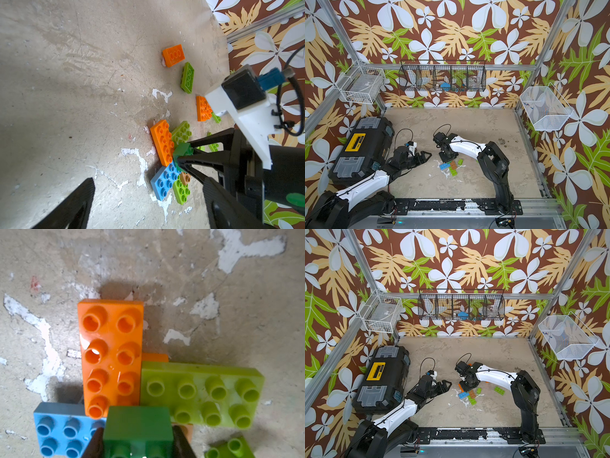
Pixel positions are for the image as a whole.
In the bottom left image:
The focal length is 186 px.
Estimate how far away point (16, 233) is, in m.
0.10
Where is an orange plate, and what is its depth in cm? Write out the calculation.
Pixel: (111, 355)
Endpoints: (81, 358), (142, 360)
Size in the image = √((142 − 81)² + (360 − 358)²) = 61 px
Physical size ≈ 3.0 cm
Distance from the camera = focal length × physical size / size in the image = 186 × 3.0 / 61 = 9.1 cm
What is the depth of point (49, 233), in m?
0.10
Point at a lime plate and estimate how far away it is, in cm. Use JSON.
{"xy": [201, 392], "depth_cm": 10.0}
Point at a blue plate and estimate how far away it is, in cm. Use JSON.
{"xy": [60, 433], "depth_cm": 11.5}
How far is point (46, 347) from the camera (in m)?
0.12
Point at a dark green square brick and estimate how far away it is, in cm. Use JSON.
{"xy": [138, 441], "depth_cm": 8.2}
